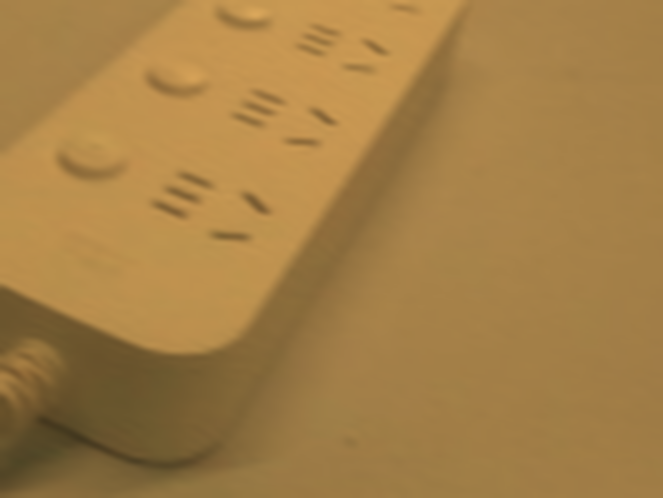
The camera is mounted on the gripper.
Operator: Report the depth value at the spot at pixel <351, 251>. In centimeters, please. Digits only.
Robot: 28.1
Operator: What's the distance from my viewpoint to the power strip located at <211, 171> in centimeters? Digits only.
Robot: 23.8
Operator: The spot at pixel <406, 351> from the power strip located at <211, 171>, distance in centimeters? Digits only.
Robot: 6.2
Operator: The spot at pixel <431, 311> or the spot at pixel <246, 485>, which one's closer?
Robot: spot at pixel <246, 485>
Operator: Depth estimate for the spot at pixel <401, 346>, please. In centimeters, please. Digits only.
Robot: 25.7
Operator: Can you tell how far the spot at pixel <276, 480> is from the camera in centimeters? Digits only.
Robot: 21.6
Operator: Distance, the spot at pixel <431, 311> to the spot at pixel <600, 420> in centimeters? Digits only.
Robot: 4.6
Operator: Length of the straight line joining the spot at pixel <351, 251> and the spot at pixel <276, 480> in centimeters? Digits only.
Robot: 8.1
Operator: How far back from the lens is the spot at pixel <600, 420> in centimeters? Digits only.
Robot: 25.3
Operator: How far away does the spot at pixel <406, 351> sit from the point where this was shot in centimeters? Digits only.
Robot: 25.6
